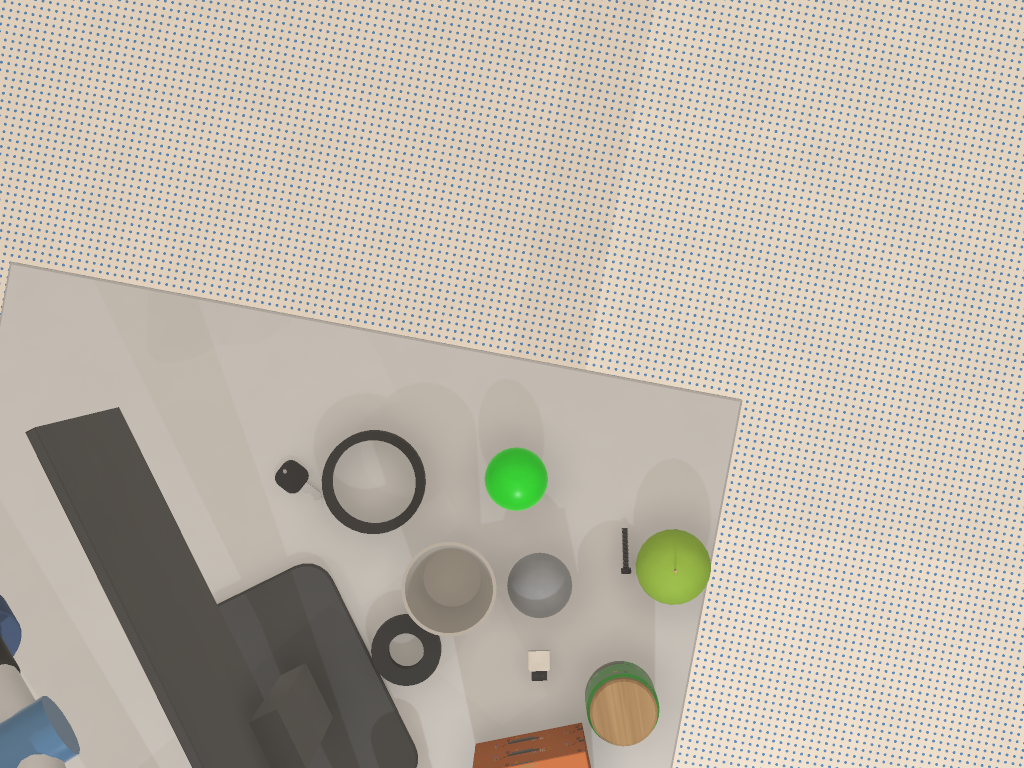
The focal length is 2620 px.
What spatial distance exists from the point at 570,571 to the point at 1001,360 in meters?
1.01

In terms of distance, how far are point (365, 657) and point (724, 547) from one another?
3.066 ft

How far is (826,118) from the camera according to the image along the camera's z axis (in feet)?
10.47

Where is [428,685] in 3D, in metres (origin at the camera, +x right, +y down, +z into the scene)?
(-0.076, 0.273, 2.370)

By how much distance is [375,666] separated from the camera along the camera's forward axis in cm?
235.1

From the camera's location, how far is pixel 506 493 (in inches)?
91.00

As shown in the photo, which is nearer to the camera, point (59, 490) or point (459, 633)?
point (59, 490)

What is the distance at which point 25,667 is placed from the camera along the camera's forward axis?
2373mm

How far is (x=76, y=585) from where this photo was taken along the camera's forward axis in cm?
237.0

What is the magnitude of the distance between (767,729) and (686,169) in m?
0.69

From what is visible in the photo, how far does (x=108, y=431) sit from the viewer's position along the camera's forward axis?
211.4 cm

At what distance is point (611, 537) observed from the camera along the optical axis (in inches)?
93.12

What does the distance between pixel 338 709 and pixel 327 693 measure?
1.8 cm

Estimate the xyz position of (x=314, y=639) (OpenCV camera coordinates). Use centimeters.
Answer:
(-17.8, 23.0, 236.0)

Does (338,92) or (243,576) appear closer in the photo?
(243,576)

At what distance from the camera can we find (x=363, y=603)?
7.771ft
